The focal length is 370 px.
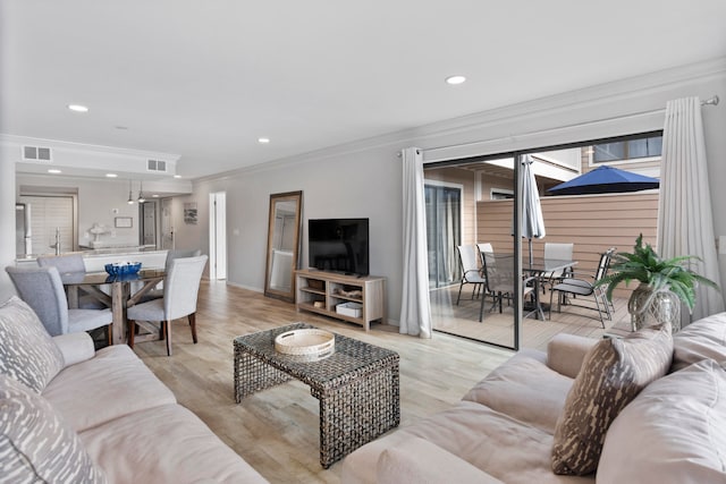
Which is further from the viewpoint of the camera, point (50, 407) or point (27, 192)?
point (27, 192)

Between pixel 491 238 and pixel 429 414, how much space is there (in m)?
2.29

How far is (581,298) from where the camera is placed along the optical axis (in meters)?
5.54

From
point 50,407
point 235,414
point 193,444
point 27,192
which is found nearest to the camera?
point 50,407

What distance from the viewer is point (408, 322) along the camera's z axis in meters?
4.36

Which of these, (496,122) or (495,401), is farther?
(496,122)

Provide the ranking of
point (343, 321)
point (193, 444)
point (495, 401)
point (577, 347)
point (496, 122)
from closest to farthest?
1. point (193, 444)
2. point (495, 401)
3. point (577, 347)
4. point (496, 122)
5. point (343, 321)

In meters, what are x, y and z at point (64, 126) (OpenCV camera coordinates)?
(-3.27, -1.26, 4.07)

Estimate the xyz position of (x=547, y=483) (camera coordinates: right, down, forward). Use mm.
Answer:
(572, 750, 1155)

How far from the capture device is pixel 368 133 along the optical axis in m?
4.62

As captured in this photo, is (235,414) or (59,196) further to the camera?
(59,196)

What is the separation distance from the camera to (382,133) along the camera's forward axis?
4.62m

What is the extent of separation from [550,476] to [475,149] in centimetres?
323

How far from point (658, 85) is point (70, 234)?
9669 millimetres

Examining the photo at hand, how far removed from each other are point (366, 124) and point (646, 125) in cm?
255

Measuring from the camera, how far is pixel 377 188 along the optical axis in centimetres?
483

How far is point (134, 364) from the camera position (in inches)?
86.9

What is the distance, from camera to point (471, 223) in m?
4.36

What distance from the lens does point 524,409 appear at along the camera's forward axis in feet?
5.45

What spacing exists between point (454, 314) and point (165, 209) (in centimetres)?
831

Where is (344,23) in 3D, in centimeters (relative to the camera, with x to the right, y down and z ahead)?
(-11, -123, 209)

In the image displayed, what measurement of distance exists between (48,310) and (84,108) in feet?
6.10

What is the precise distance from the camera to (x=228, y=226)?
775cm
